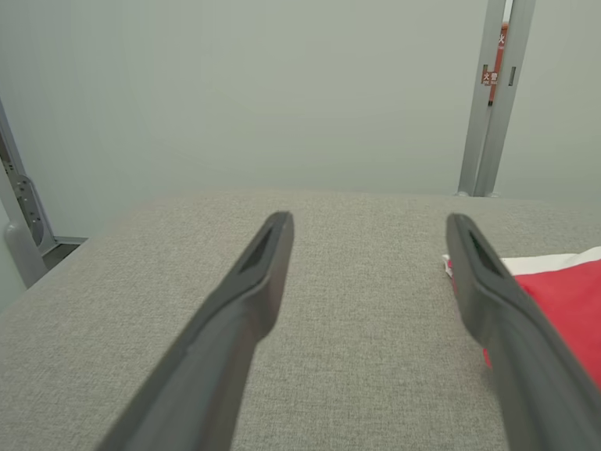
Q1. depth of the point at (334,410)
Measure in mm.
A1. 237 mm

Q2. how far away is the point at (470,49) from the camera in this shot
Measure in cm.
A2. 64.0 cm

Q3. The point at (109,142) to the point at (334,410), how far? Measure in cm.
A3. 81.2 cm

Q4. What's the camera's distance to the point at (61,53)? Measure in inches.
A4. 30.6 in

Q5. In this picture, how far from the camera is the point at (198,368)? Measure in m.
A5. 0.067 m

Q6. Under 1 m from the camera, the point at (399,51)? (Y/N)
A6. Y

